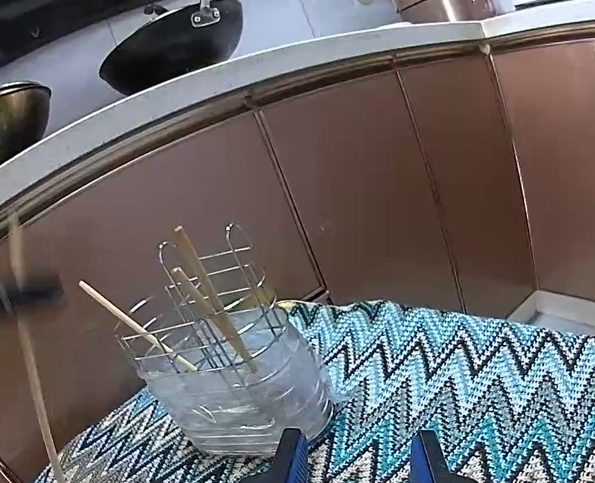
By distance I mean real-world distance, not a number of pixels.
pixel (15, 335) to pixel (123, 364) straight line:
15.8cm
range offset pixel (123, 364) behind pixel (276, 343):
23.7cm
3D distance between pixel (63, 52) and pixel (176, 26):
47.9cm
